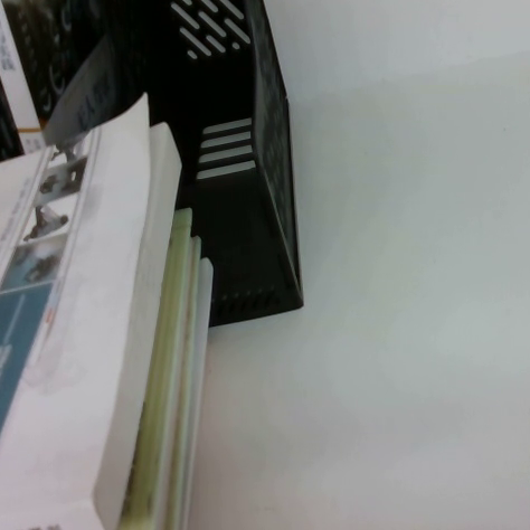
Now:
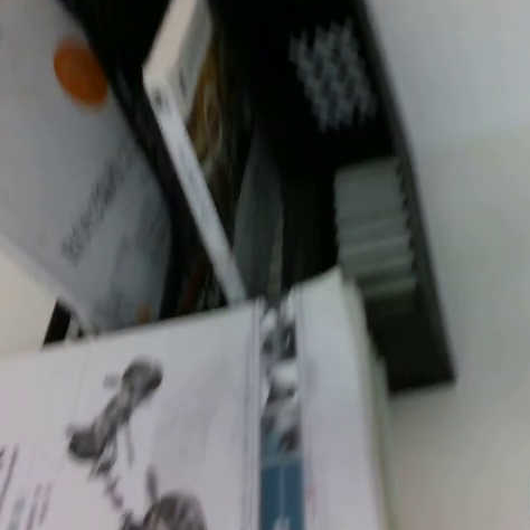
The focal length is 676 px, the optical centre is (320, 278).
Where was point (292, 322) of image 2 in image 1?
[83, 160]
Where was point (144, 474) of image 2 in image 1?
out of view
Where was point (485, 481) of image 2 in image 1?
[319, 399]
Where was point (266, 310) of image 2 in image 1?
[57, 153]
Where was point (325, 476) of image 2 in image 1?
[78, 295]
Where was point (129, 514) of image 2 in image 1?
out of view
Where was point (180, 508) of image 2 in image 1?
out of view
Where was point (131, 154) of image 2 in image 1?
out of view
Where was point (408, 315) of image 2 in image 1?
[237, 187]
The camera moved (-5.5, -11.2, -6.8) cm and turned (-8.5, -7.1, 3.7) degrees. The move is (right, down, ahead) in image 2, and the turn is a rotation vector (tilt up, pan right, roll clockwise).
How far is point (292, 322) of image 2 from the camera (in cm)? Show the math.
Same point in image 1: (83, 160)
Lens distortion: small
With the camera's turn undone = (83, 160) rotated by (8.5, 7.1, -3.7) degrees = (157, 73)
Shift in y = 73 - 322 = -249 px
Pixels from centre = 73 - 278 = -205 px
Depth = (focal length * move down - pixels from centre * move ahead) / shift = (676 * (-11.2) - (-205) * (-6.8)) / (-249) = (-7571.2 - 1394) / (-249) = -8965.2 / (-249) = 36.0 cm
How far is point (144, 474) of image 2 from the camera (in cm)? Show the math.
Same point in image 1: out of view, so can't triangulate
Estimated depth ≈ 33.8 cm
